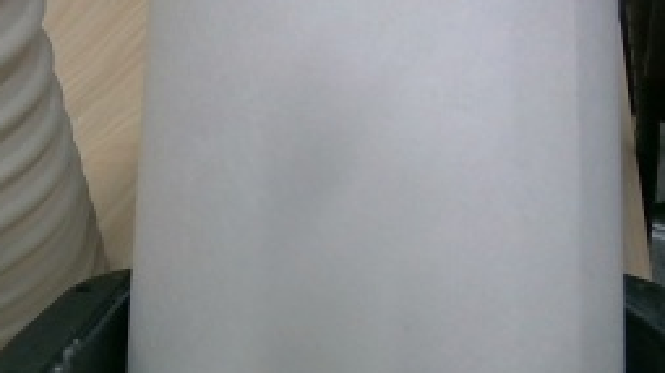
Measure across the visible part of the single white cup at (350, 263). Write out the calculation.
Real span ≈ 6.0 cm
Edge pixels: (134, 263), (621, 263)
Apparent span = 621 - 134 = 487 px
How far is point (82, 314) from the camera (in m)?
0.078
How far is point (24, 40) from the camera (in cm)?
11.9
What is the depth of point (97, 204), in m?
0.243
